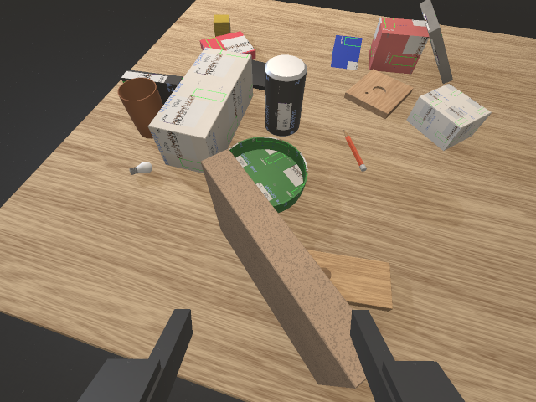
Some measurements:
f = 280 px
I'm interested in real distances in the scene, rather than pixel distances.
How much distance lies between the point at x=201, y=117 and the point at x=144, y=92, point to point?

158 mm

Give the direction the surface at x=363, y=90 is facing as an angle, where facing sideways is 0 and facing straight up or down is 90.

89°

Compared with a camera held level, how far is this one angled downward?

58°

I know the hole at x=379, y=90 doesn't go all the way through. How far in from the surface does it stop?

5 mm

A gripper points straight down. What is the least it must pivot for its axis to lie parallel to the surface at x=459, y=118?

90°

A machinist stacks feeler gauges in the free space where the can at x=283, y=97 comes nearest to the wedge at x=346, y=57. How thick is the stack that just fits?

191 mm

